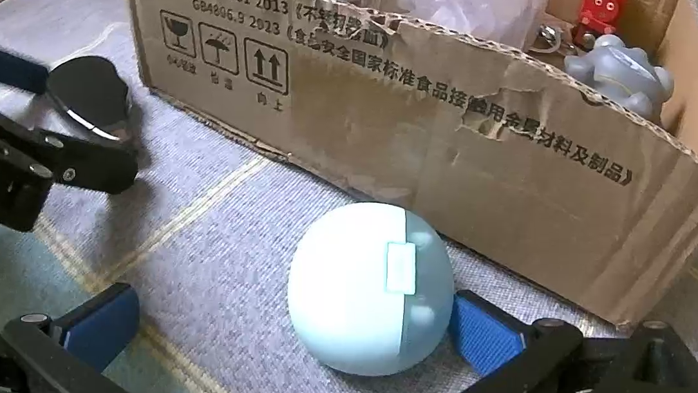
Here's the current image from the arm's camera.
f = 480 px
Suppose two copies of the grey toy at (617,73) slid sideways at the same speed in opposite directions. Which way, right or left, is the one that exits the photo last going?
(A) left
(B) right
A

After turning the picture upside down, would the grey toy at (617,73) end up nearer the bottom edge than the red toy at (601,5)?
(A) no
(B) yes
A

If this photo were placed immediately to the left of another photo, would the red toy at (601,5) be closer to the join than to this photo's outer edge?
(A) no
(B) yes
B

